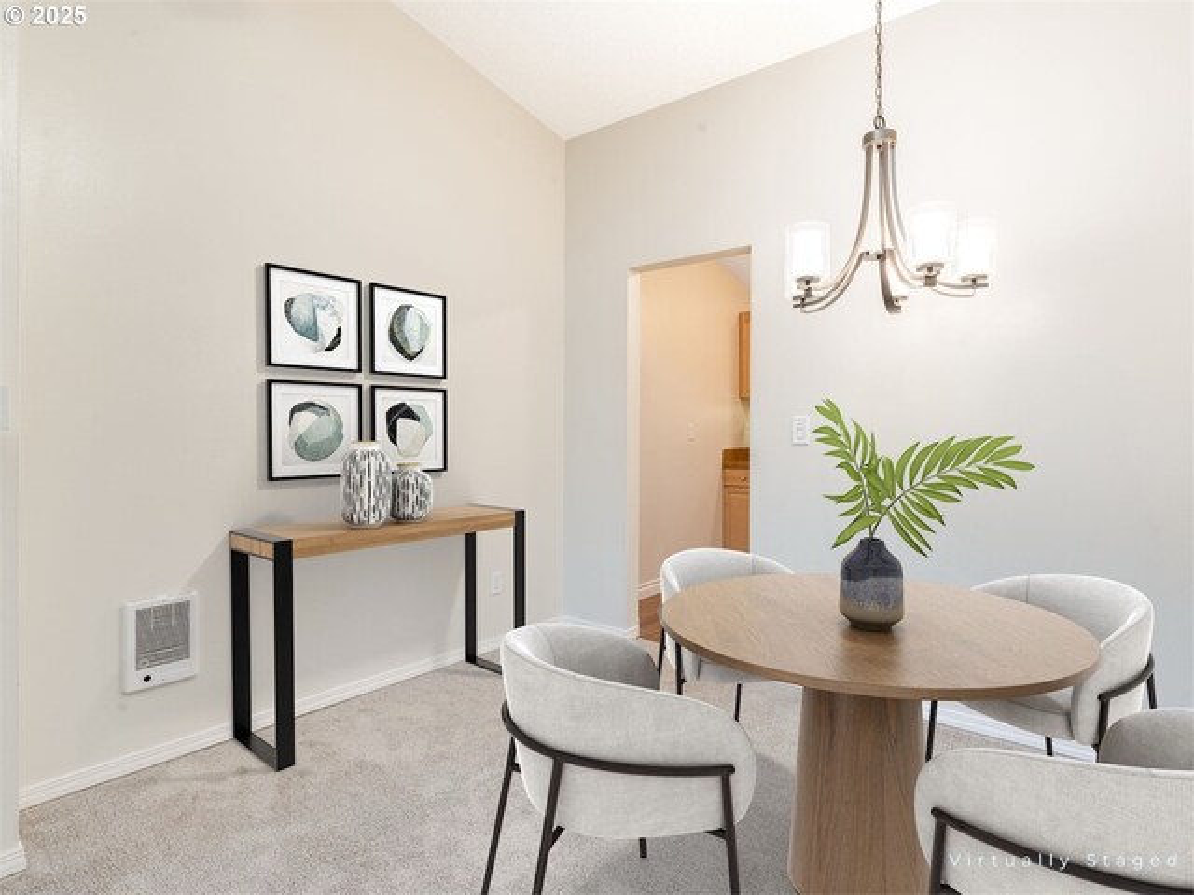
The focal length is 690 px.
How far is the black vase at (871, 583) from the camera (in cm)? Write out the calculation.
Endpoints: (871, 536), (871, 631)
Physical span ≈ 21.4 cm
Apparent span = 631 − 536 = 95 px
Distance from the camera = focal length × physical span ÷ apparent span = 690 × 21.4 ÷ 95 = 155.4 cm
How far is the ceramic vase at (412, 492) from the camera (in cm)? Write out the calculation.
Endpoints: (412, 463), (412, 522)
Physical span ≈ 23.6 cm
Apparent span = 522 − 463 = 59 px
Distance from the camera = focal length × physical span ÷ apparent span = 690 × 23.6 ÷ 59 = 276.0 cm
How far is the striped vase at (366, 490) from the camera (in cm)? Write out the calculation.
Endpoints: (366, 441), (366, 528)
Physical span ≈ 32.3 cm
Apparent span = 528 − 441 = 87 px
Distance from the camera = focal length × physical span ÷ apparent span = 690 × 32.3 ÷ 87 = 256.2 cm
